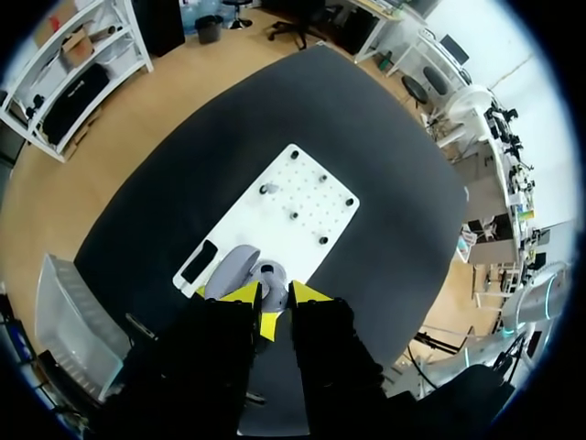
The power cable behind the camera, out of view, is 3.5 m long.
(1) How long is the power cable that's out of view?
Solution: The power cable is 3.5 m long.
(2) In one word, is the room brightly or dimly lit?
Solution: Brightly
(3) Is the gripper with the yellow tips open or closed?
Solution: At least partly open
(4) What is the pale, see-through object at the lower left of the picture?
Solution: It is an empty-looking plastic bin.
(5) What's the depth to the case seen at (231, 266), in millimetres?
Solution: 108 millimetres
